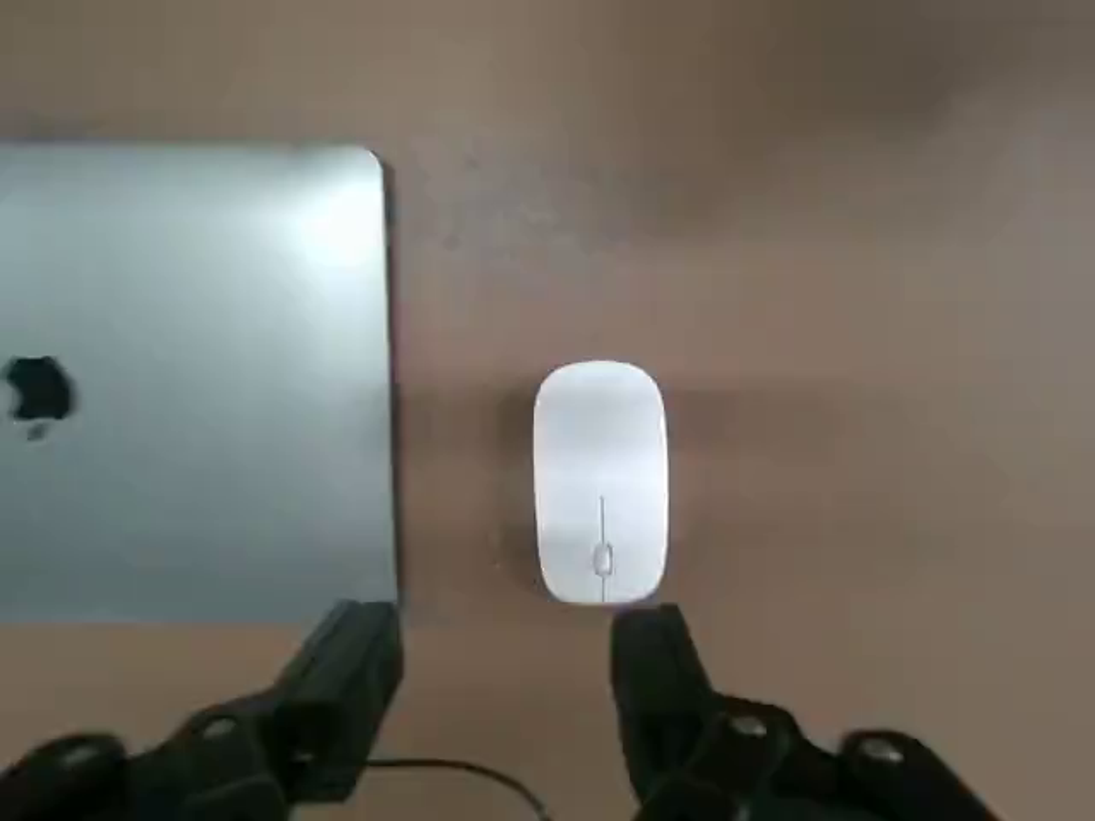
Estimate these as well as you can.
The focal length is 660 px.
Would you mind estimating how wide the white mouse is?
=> 5.9 cm
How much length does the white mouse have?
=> 11.2 cm
